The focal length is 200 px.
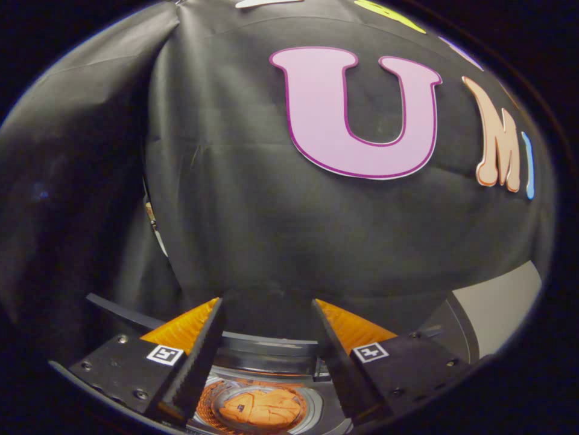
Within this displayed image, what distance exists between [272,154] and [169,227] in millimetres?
235

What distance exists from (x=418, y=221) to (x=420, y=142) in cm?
15.7

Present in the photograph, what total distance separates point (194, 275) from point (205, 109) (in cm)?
37.1

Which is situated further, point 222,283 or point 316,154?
point 222,283

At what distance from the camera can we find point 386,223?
0.318 m

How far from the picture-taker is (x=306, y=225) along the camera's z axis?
0.342m

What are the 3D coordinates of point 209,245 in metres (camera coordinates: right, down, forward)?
(-0.157, 0.063, 0.364)

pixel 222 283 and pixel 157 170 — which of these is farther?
pixel 222 283

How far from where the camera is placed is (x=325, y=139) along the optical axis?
273mm

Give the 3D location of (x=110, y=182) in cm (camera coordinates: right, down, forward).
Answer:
(-27.3, -6.7, 20.6)

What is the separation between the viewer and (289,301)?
39.5 cm

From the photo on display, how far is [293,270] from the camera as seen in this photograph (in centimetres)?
37.8

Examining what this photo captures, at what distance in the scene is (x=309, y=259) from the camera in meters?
0.367

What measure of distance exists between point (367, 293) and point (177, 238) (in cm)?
41.3

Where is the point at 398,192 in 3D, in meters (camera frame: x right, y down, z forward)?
(0.181, -0.049, 0.289)

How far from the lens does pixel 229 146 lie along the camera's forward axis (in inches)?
11.59

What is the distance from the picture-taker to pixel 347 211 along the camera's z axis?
0.322 metres

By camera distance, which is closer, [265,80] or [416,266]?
[265,80]

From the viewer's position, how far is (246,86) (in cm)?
24.3

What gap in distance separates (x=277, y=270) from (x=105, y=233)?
1.091 ft

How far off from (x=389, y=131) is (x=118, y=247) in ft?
1.612
